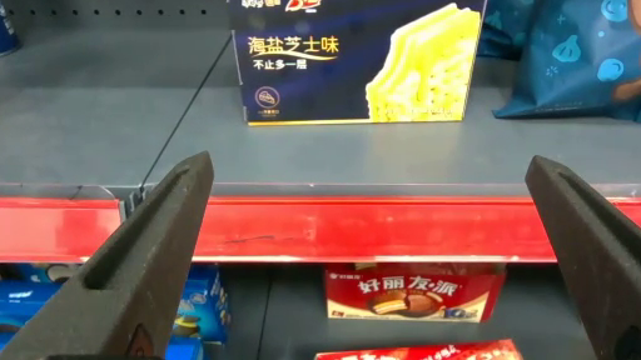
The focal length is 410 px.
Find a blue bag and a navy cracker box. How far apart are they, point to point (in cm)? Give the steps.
Blue bag: pixel (622, 30), depth ≈ 26.1 cm
Navy cracker box: pixel (356, 41), depth ≈ 26.9 cm
Difference in the image plane ≈ 17.2 cm
Depth difference = 26.9 - 26.1 = 0.8 cm
Total distance = √(difference in the image plane² + depth difference²) = √(17.2² + 0.8²) = 17.2 cm
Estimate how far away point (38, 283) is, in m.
0.564
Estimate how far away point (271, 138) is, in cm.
29.5
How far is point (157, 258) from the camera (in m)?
0.086
